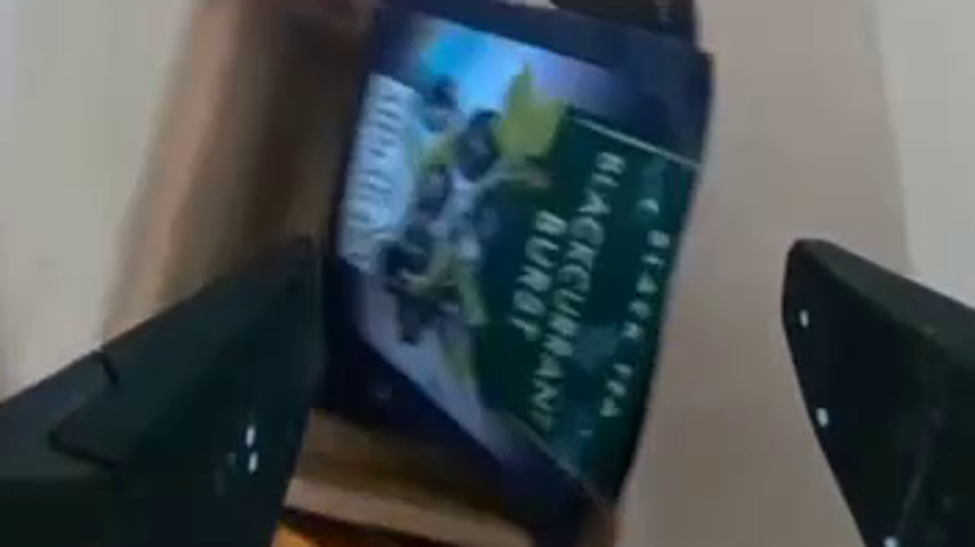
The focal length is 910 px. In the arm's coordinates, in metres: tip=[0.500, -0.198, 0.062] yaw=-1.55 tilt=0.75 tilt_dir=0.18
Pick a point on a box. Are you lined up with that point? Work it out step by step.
Box: pixel (240, 181)
Going straight down, the gripper lands at: (562, 370)
Error right in the image ≈ -0.049 m
Error up in the image ≈ 0.026 m
Image right, in the arm's axes = (cos(yaw), sin(yaw)) = (cos(-1.55), sin(-1.55)) = (0.021, -1.000)
Image up, in the arm's axes = (-sin(yaw), cos(yaw)) = (1.000, 0.021)
Move = error right * image right + error up * image up = -0.049 * (0.021, -1.000) + 0.026 * (1.000, 0.021) = (0.025, 0.050) m
Target = tip + move = (0.500, -0.198) + (0.025, 0.050) = (0.525, -0.148) m
Length of the move = sqrt(0.025^2 + 0.050^2) = 0.056 m
Lined up (within 0.02 m)? 0.056 >= 0.02, so no
